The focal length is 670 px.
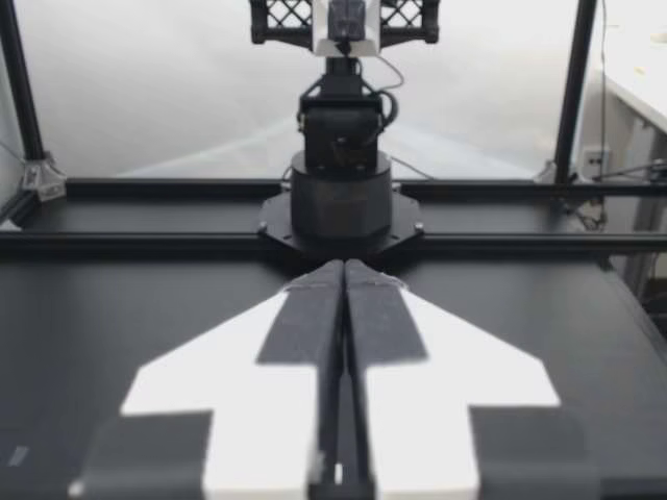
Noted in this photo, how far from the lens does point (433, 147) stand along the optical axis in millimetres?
1049

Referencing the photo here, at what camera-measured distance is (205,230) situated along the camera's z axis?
0.857m

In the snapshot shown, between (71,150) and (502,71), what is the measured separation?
0.681 m

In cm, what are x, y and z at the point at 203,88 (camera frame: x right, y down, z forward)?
(-23.2, -24.4, 102.4)

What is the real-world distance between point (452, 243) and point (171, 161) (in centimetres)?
51.6

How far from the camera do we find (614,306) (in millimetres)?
698

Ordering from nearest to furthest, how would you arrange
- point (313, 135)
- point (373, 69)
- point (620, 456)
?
point (620, 456)
point (313, 135)
point (373, 69)

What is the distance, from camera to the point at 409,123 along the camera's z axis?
103.0 cm

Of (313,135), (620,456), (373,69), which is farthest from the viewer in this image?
(373,69)

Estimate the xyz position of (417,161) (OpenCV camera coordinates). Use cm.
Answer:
(10.1, -13.5, 106.2)

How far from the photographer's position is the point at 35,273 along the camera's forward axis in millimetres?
760

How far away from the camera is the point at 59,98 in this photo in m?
1.012

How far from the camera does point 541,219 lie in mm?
898

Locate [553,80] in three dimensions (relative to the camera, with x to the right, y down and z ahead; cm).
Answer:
(29.8, -24.8, 99.3)

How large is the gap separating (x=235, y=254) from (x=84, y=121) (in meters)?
0.418

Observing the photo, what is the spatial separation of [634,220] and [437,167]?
49.6 cm

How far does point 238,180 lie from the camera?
967 millimetres

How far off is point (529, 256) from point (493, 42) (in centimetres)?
35.7

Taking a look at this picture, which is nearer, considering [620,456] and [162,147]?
[620,456]

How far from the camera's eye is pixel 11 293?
0.722m

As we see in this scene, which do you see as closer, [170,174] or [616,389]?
[616,389]

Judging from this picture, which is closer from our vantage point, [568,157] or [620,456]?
[620,456]

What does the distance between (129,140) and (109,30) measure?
16.9 centimetres
